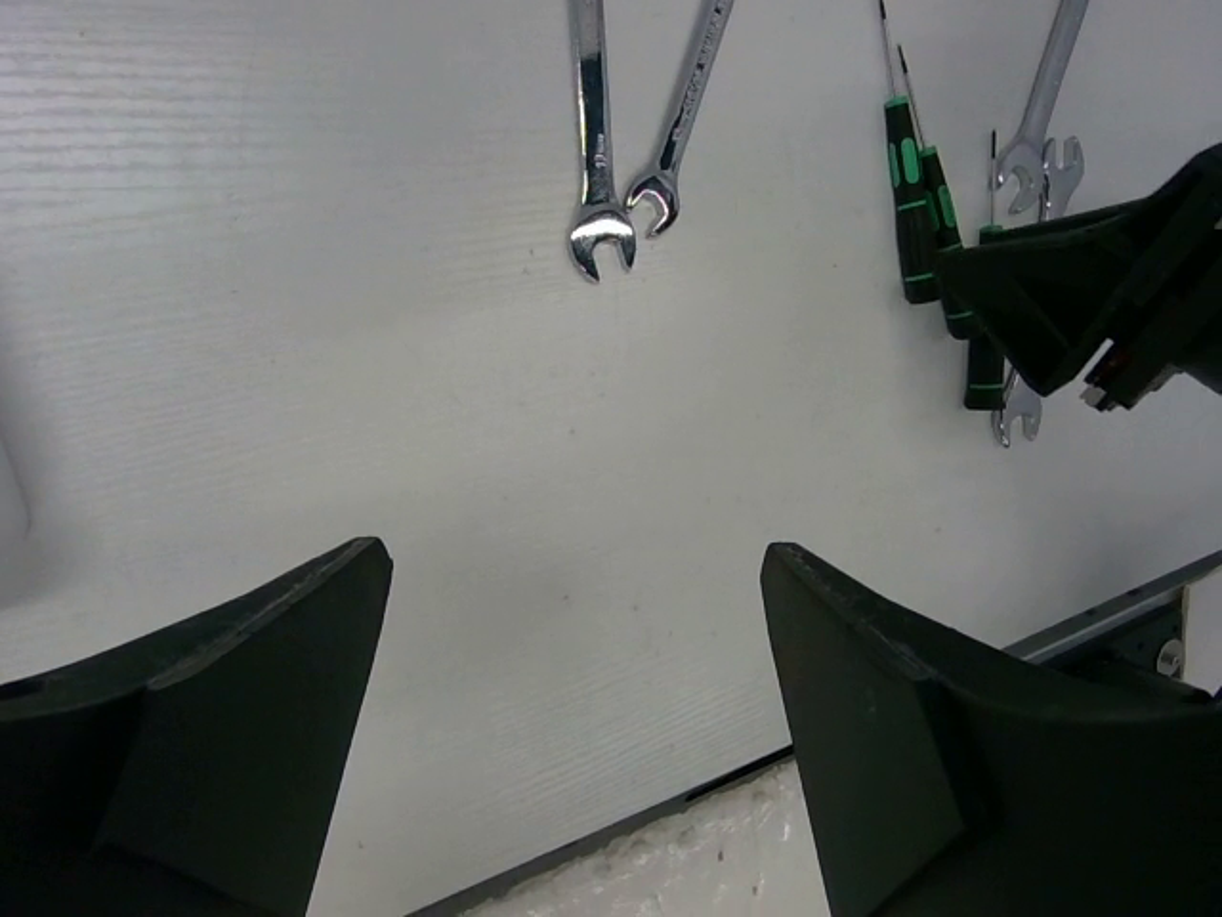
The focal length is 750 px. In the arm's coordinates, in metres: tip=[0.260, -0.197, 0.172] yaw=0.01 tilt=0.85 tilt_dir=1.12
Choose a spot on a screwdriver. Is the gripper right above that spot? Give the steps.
Screwdriver: pixel (913, 220)
Spot straight below the gripper: (407, 463)
Error right in the image ~ 0.238 m
Error up in the image ~ 0.108 m
Image right, in the arm's axes = (cos(yaw), sin(yaw)) = (cos(0.01), sin(0.01)) = (1.000, 0.010)
Image up, in the arm's axes = (-sin(yaw), cos(yaw)) = (-0.010, 1.000)
Move = error right * image right + error up * image up = 0.238 * (1.000, 0.010) + 0.108 * (-0.010, 1.000) = (0.237, 0.110) m
Target = tip + move = (0.260, -0.197) + (0.237, 0.110) = (0.497, -0.087) m
Distance to move = sqrt(0.237**2 + 0.110**2) = 0.261 m
Lined up (within 0.02 m)? 0.261 >= 0.02, so no
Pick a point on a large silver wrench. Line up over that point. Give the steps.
Large silver wrench: pixel (655, 186)
Spot straight below the gripper: (407, 463)
Error right in the image ~ 0.102 m
Error up in the image ~ 0.111 m
Image right, in the arm's axes = (cos(yaw), sin(yaw)) = (cos(0.01), sin(0.01)) = (1.000, 0.010)
Image up, in the arm's axes = (-sin(yaw), cos(yaw)) = (-0.010, 1.000)
Move = error right * image right + error up * image up = 0.102 * (1.000, 0.010) + 0.111 * (-0.010, 1.000) = (0.101, 0.112) m
Target = tip + move = (0.260, -0.197) + (0.101, 0.112) = (0.361, -0.085) m
Distance to move = sqrt(0.101**2 + 0.112**2) = 0.151 m
Already lined up (within 0.02 m)? 0.151 >= 0.02, so no
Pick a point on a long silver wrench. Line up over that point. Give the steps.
Long silver wrench: pixel (1020, 157)
Spot straight below the gripper: (407, 463)
Error right in the image ~ 0.318 m
Error up in the image ~ 0.148 m
Image right, in the arm's axes = (cos(yaw), sin(yaw)) = (cos(0.01), sin(0.01)) = (1.000, 0.010)
Image up, in the arm's axes = (-sin(yaw), cos(yaw)) = (-0.010, 1.000)
Move = error right * image right + error up * image up = 0.318 * (1.000, 0.010) + 0.148 * (-0.010, 1.000) = (0.317, 0.151) m
Target = tip + move = (0.260, -0.197) + (0.317, 0.151) = (0.577, -0.046) m
Distance to move = sqrt(0.317**2 + 0.151**2) = 0.351 m
Already lined up (within 0.02 m)? 0.351 >= 0.02, so no
